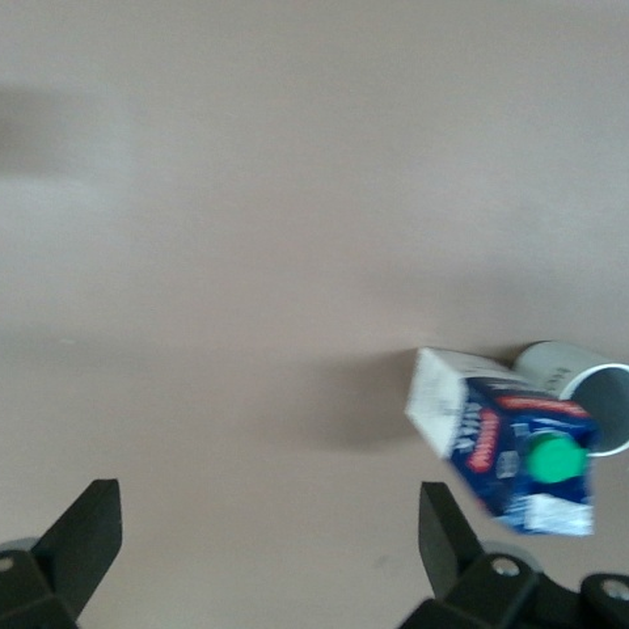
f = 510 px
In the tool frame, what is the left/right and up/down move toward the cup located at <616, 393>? right: 30.0cm, then down: 3.2cm
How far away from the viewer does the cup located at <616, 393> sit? 46.4cm
